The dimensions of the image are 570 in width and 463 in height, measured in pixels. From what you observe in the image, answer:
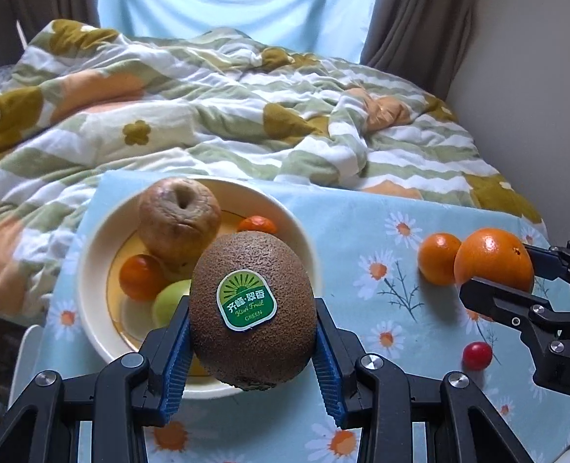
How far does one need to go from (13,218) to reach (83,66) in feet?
1.614

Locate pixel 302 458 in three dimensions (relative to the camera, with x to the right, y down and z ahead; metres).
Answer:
(0.019, 0.172, 0.181)

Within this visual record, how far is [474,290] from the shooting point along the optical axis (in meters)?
0.137

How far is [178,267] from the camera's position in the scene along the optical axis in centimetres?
25.1

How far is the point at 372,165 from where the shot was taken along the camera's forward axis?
2.369ft

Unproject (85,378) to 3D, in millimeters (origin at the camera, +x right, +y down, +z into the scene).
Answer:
(-56, 43, 65)

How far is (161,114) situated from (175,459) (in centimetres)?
66.2

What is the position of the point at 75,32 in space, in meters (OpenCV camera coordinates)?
(-0.645, -0.642, 0.621)

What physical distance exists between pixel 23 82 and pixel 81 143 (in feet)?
1.331

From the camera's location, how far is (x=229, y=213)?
294 millimetres

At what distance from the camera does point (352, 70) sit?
42.11 inches

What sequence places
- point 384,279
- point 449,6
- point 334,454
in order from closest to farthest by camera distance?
point 334,454 < point 384,279 < point 449,6

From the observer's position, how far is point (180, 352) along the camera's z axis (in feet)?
0.278

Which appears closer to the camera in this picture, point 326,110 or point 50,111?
point 50,111

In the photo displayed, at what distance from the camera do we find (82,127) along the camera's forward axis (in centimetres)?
54.2

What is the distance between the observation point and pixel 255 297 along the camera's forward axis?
0.095 meters

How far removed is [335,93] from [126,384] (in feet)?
3.125

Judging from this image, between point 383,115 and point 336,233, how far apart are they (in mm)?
674

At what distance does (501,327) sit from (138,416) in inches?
15.08

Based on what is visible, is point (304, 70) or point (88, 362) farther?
point (304, 70)

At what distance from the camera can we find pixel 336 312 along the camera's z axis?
262mm

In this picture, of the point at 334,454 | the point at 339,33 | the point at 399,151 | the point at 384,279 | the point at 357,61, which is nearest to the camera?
the point at 334,454

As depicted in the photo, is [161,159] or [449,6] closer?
[161,159]
